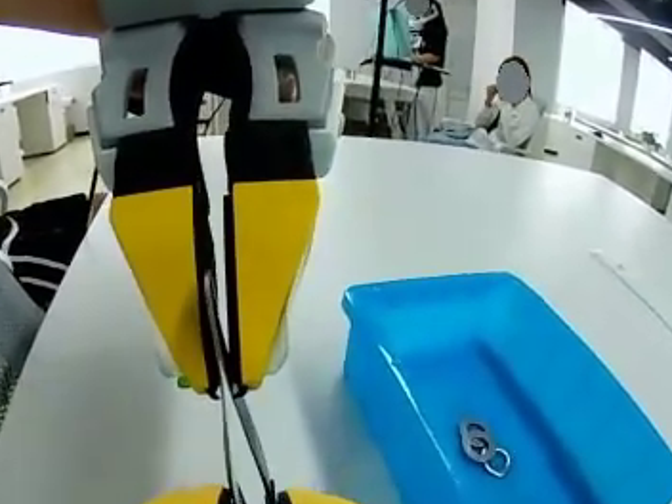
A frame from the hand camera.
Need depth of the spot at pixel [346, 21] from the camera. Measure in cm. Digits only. 368.1
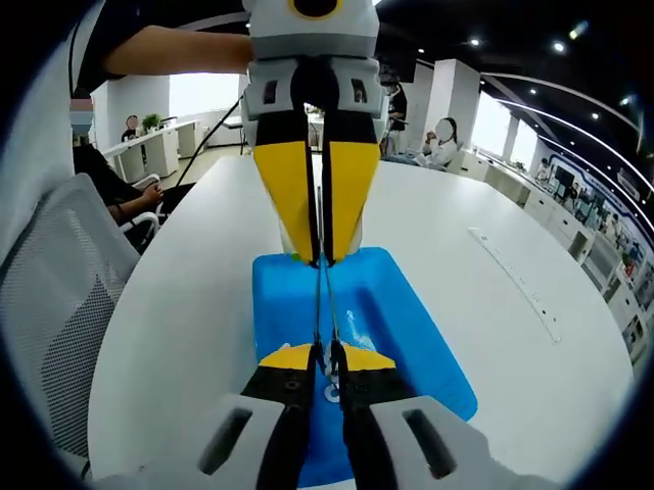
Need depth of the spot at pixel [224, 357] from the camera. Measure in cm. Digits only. 14.7
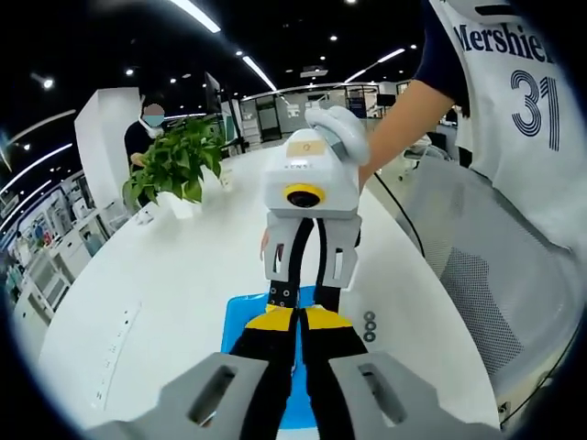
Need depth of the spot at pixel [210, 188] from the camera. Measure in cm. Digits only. 90.2
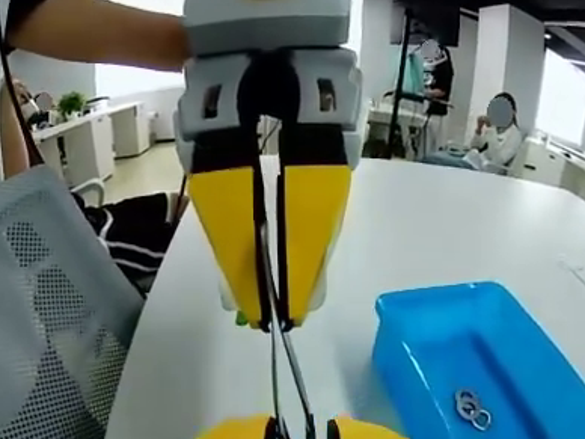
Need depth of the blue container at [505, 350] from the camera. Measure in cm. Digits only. 19.8
